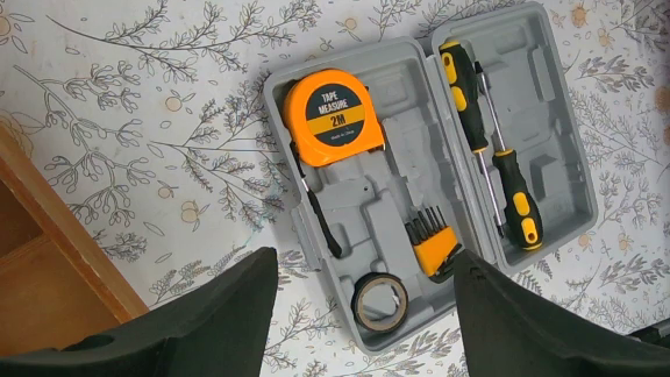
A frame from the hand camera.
Query: Of the orange tape measure at (332, 122) and the black-and-yellow screwdriver at (524, 215), how many sit further right in the photo than the black-and-yellow screwdriver at (524, 215): one or none?
Result: None
Query: Suppose a robot must pull the black-and-yellow screwdriver at (524, 215), not push it, so it ends up further off-centre in the image. Which side of the black-and-yellow screwdriver at (524, 215) should the gripper hold, left or right?
Result: Right
Query: A caption banner slides in from one edge of the photo. From which edge, top or bottom, must it come to cover the orange tape measure at (332, 122) before the black-and-yellow screwdriver at (524, 215)?
Result: Top
